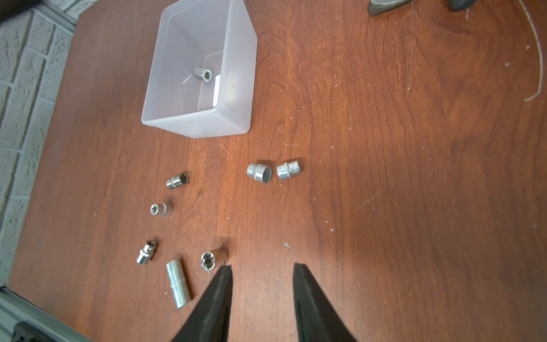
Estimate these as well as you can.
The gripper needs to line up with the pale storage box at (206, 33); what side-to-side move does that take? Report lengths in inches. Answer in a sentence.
To be in line with the pale storage box at (206, 33), the fingertips should slide 3 inches left.
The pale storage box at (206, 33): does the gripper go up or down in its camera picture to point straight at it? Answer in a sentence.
In the wrist camera image, pointing straight at the pale storage box at (206, 33) requires the gripper to move up.
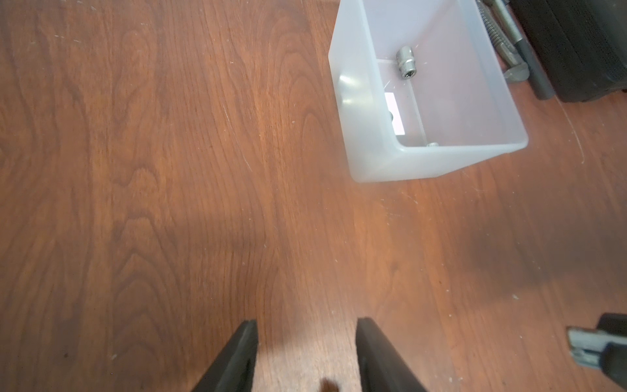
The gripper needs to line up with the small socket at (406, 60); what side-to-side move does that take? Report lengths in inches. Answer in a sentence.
To be in line with the small socket at (406, 60), the fingertips should slide 4 inches right.
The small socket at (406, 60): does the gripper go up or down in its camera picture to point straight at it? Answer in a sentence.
In the wrist camera image, pointing straight at the small socket at (406, 60) requires the gripper to move up.
